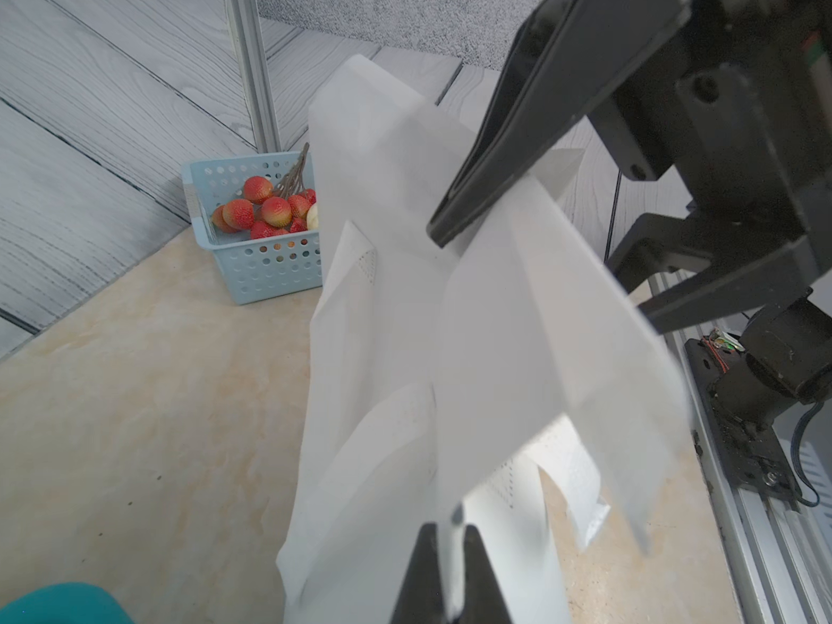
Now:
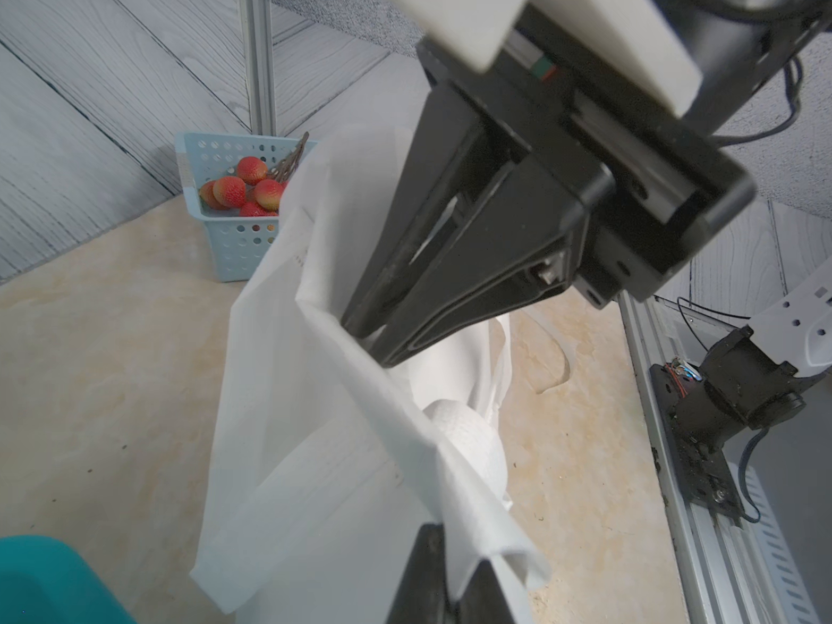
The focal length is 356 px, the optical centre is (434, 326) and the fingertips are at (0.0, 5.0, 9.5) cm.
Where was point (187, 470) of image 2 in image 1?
[217, 495]
